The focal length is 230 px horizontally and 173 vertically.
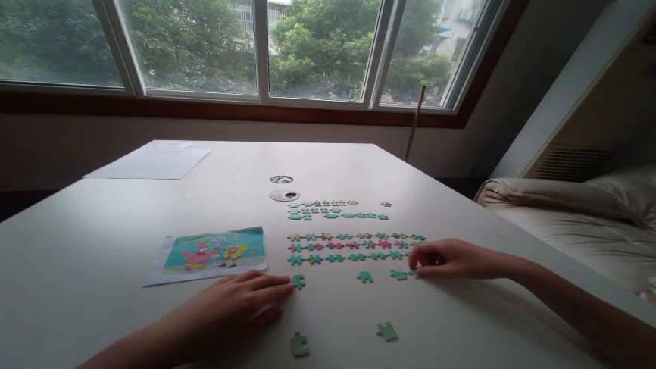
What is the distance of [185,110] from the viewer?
1429 millimetres

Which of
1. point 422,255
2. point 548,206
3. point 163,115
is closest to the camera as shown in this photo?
point 422,255

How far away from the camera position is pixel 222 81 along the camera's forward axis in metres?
6.212

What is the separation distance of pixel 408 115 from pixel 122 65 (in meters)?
1.755

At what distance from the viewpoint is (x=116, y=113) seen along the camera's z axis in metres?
1.410

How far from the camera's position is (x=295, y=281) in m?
0.300

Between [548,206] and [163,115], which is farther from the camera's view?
[163,115]

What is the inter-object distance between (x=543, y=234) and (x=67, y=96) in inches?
107.00

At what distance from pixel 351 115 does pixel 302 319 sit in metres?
1.568

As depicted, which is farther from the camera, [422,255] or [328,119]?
[328,119]

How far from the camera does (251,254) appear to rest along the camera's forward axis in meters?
0.343

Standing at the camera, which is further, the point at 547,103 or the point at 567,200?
the point at 547,103

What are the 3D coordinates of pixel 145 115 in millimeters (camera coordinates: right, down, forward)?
(-1151, -581, 1441)

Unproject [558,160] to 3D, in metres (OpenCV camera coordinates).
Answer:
(1.515, -0.210, 1.589)

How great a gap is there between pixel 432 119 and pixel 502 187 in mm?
868

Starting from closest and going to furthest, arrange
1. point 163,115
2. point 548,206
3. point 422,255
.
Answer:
point 422,255 < point 548,206 < point 163,115

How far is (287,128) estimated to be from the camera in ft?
5.302

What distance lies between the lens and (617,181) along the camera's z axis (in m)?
1.476

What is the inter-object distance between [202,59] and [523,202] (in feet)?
27.956

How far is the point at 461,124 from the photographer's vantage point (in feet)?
6.469

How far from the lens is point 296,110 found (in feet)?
4.848

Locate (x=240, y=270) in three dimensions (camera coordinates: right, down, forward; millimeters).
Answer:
(-119, 155, 310)

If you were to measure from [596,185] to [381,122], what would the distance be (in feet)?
4.427
